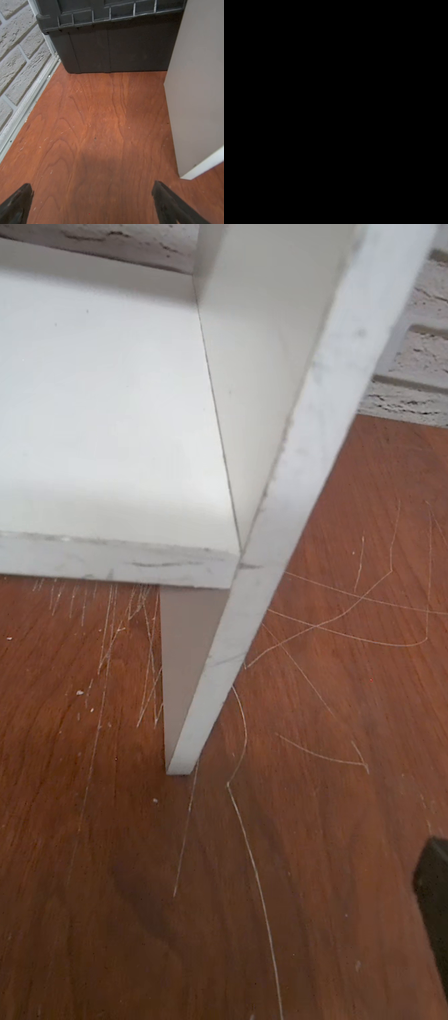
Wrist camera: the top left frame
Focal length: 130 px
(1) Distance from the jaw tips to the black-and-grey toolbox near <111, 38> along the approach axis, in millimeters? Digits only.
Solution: 179
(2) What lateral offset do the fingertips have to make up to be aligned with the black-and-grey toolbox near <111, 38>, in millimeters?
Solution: right 29
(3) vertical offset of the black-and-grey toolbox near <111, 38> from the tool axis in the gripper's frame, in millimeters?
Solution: up 98
